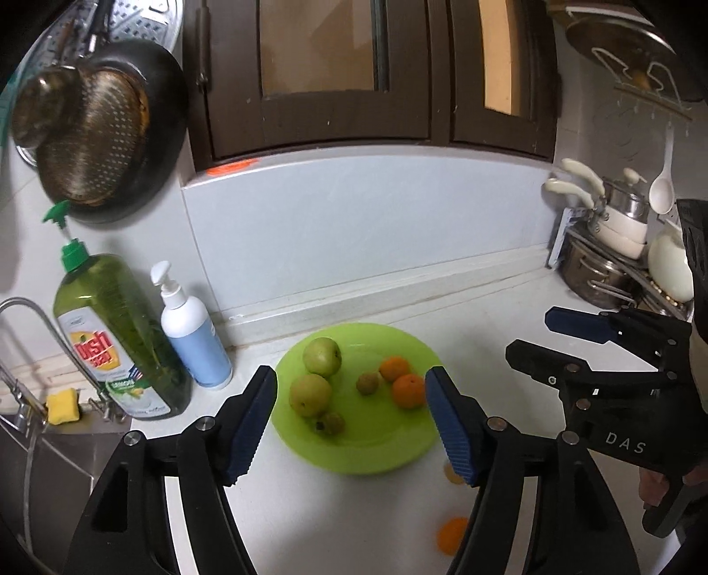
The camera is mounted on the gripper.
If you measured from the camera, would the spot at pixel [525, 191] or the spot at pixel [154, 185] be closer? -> the spot at pixel [154, 185]
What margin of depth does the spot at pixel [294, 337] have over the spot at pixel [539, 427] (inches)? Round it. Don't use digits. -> six inches
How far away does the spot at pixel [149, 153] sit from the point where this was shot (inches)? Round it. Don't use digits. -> seven inches
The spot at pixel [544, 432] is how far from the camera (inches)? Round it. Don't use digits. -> ten inches
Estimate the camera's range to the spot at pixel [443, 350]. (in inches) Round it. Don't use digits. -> fifteen inches
